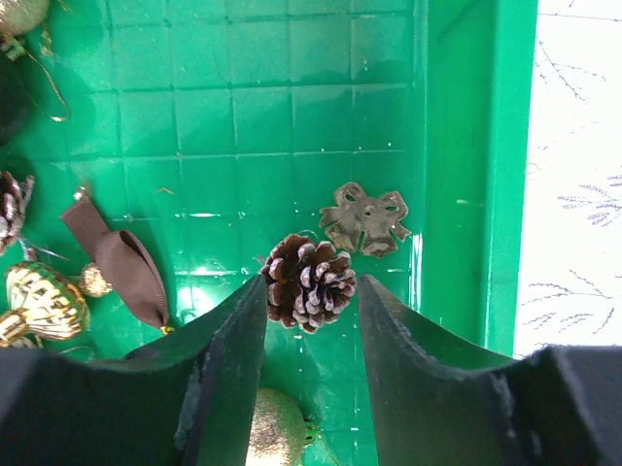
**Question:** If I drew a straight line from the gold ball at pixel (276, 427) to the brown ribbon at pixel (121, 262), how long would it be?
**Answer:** Roughly 9.5 cm.

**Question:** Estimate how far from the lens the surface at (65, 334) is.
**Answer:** Roughly 16.1 cm.

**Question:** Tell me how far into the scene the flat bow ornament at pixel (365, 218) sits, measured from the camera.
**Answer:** Roughly 16.6 cm.

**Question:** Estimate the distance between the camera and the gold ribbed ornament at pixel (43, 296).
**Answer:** Roughly 15.3 cm.

